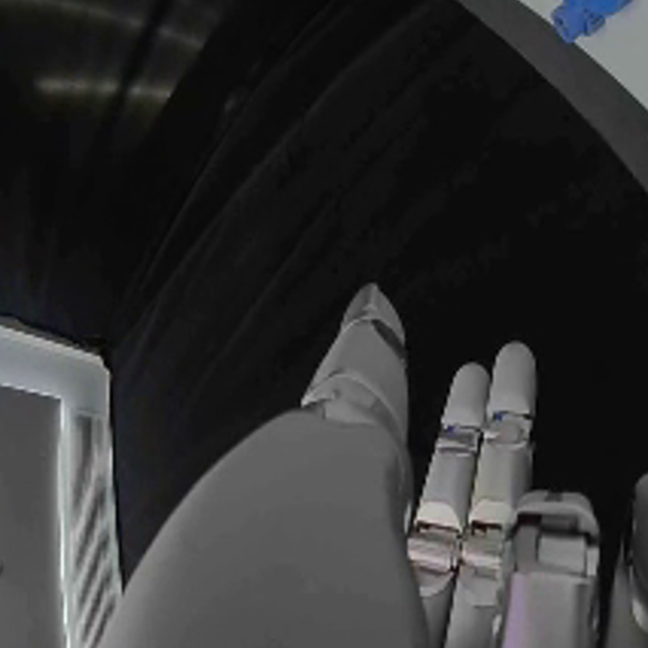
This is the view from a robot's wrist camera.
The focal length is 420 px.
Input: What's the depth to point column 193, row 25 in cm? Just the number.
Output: 118.0
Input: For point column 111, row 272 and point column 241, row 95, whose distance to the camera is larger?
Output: point column 111, row 272
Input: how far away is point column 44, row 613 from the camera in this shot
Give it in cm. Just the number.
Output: 106.4
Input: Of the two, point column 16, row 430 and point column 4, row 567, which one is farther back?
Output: point column 16, row 430
